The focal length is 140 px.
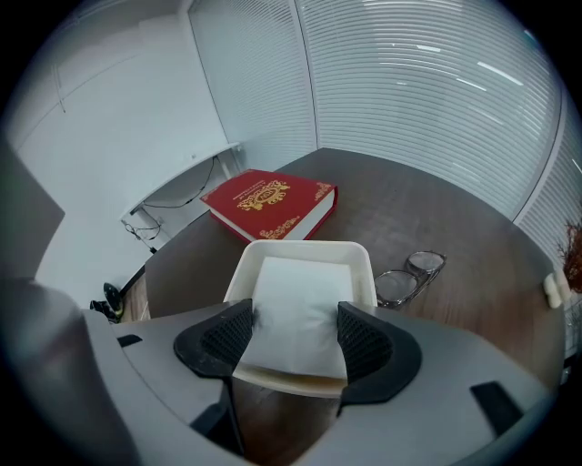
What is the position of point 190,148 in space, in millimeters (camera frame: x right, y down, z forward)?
(-993, -828, 1043)

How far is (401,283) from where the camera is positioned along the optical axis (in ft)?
0.484

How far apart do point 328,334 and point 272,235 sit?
5.14 inches

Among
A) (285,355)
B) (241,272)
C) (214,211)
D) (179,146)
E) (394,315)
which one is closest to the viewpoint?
(394,315)

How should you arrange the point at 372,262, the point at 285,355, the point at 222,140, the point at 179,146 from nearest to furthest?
the point at 285,355
the point at 372,262
the point at 179,146
the point at 222,140

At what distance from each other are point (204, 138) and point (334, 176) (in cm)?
144.2

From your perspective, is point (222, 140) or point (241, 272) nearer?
point (241, 272)

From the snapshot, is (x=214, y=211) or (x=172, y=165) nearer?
(x=214, y=211)

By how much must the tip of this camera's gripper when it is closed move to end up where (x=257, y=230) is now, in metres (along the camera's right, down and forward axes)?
(-0.041, -0.057, 0.086)

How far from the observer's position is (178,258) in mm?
249

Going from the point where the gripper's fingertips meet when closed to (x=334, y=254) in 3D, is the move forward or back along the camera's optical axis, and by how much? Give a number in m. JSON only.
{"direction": "forward", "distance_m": 0.033}

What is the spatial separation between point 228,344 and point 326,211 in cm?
25.4

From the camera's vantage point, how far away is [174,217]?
1.186m

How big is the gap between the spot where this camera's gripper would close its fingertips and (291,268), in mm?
25

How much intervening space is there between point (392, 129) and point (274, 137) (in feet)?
2.465

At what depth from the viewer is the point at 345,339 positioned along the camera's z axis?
0.075 m

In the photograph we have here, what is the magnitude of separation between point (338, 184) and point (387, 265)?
0.809 feet

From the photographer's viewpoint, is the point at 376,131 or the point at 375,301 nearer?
the point at 375,301

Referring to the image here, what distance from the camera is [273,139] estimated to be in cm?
88.4

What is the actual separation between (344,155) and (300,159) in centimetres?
18.3

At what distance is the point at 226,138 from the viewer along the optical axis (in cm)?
121.0

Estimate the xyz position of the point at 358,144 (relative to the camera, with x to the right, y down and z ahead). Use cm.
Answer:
(32.2, -42.9, 55.8)

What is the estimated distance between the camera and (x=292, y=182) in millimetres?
274

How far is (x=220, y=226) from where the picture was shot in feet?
0.979

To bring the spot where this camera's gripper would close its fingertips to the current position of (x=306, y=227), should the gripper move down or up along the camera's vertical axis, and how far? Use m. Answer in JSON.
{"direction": "up", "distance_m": 0.061}

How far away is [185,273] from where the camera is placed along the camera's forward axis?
0.219 metres

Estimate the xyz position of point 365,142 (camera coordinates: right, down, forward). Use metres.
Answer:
(0.342, -0.425, 0.531)
